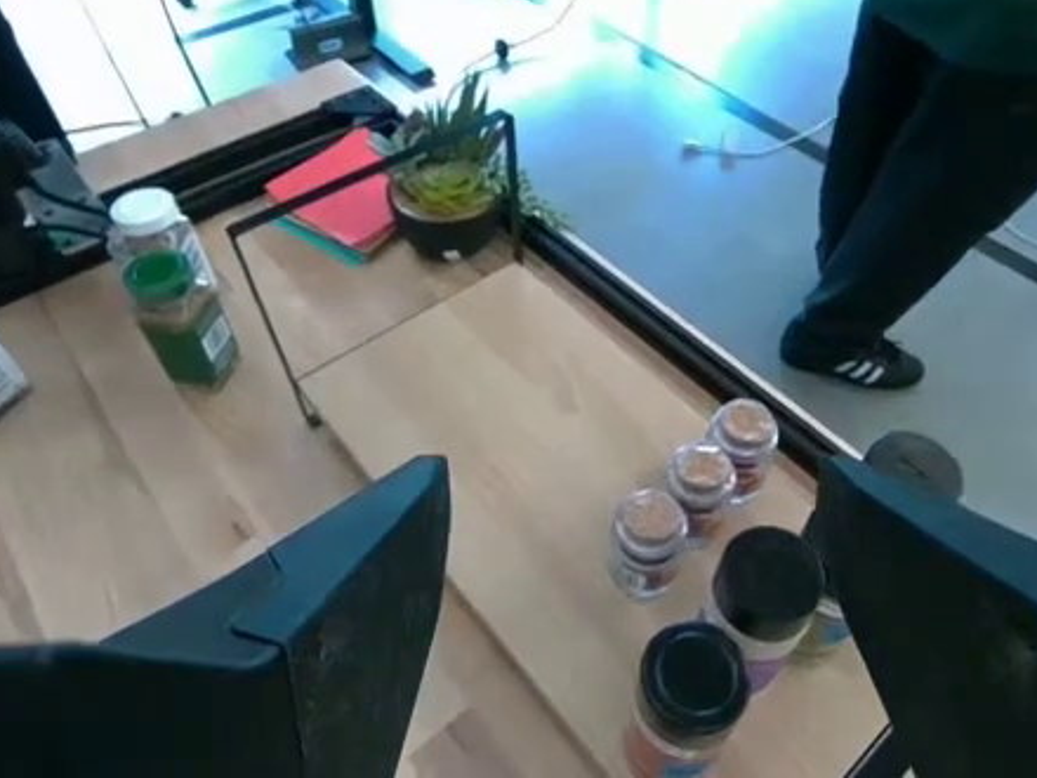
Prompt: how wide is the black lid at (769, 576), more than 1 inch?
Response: yep

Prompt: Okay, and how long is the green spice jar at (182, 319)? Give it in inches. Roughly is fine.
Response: 4 inches or so.

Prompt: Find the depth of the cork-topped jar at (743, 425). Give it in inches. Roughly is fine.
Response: It's roughly 17 inches from the lens.

